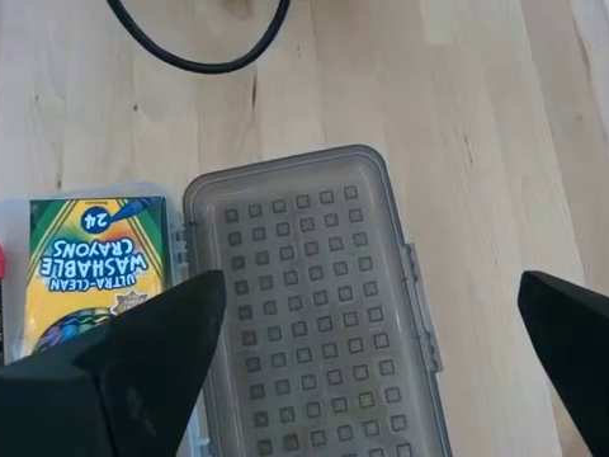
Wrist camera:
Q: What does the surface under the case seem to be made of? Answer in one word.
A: Wood
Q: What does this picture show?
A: It shows a gripper above an open plastic case with a box of crayons inside, on a wooden surface.
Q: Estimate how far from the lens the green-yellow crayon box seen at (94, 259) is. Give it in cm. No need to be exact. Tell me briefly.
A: Somewhere near 23 centimetres.
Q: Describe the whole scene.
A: An open plastic case lies on a light wooden surface, with its grey see-through lid, covered in rows of small squares, folded out to the right. A yellow and green box of washable crayons sits upside down in the case on the left. A black cable loops in at the top, and two dark gripper fingers reach in from the sides.
